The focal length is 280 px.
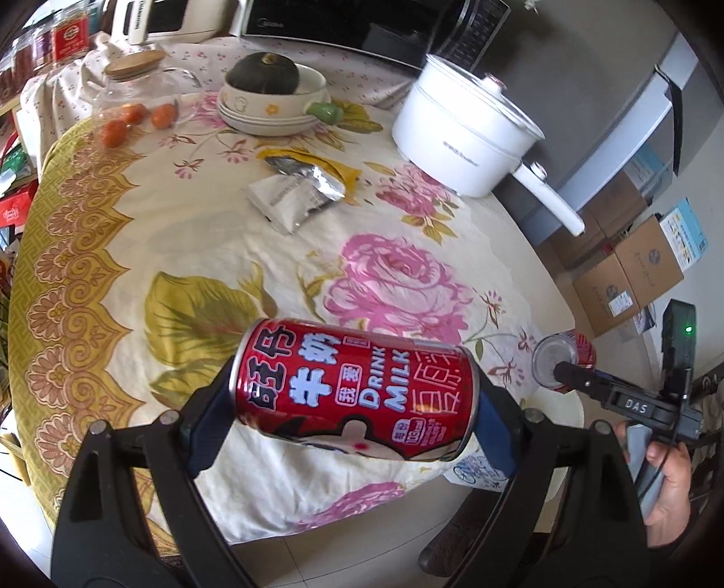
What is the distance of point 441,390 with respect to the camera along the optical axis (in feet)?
0.291

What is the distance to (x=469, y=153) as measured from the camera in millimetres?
345

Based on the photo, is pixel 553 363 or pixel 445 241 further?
pixel 445 241

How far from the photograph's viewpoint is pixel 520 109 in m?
0.480

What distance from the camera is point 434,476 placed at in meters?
0.206

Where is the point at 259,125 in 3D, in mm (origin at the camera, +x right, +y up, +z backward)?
(-117, 207, -307)

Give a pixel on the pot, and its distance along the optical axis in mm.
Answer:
(461,135), 330 mm

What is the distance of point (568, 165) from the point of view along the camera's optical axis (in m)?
0.414

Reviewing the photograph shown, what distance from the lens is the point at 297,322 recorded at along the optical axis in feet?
0.347

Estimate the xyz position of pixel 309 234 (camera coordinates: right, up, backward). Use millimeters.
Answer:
(-42, 52, -283)

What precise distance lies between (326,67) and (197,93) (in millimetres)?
235

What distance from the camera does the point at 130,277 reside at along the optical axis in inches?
7.52

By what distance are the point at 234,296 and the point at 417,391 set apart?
0.184 m

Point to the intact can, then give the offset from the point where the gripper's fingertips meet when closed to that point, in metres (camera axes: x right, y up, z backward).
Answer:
[355, 391], offset (0.002, 0.000, 0.043)

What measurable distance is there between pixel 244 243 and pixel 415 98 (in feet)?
1.117

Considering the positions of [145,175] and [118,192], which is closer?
[118,192]

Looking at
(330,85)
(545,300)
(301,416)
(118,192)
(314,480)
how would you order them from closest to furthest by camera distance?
(301,416)
(314,480)
(118,192)
(545,300)
(330,85)

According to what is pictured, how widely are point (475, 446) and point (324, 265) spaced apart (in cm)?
23.5

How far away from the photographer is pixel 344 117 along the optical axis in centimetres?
43.6
